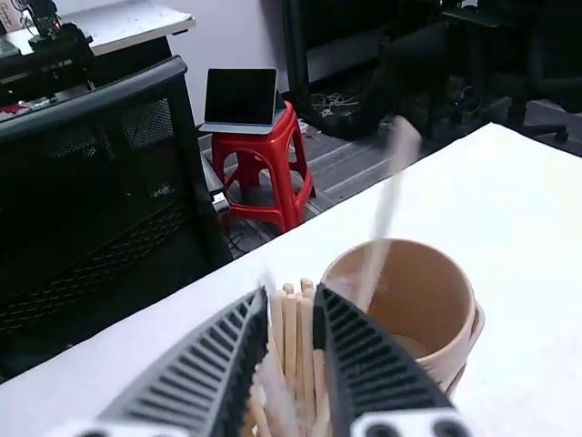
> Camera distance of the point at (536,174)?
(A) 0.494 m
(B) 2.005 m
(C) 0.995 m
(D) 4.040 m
(A)
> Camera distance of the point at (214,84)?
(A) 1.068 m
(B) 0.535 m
(A)
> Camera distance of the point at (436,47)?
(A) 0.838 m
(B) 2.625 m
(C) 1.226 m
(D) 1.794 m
(C)
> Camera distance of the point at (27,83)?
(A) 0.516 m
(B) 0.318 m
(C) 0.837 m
(C)
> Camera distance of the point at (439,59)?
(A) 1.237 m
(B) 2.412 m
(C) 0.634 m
(A)
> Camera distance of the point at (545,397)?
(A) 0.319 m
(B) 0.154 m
(A)
